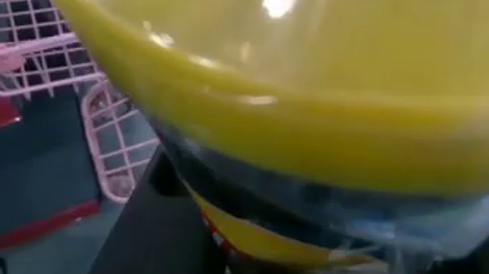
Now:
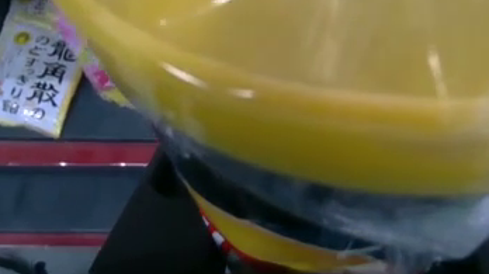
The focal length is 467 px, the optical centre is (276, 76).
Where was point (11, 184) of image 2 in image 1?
out of view
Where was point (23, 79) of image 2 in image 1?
out of view
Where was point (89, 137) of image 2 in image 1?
out of view
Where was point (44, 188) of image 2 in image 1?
out of view
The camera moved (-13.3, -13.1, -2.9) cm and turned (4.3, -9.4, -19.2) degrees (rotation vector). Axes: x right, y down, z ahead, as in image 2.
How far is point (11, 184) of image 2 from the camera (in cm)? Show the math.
Same point in image 1: out of view, so can't triangulate
Depth ≈ 103.5 cm
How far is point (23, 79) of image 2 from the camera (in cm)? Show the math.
Same point in image 1: out of view, so can't triangulate
Depth ≈ 69.6 cm
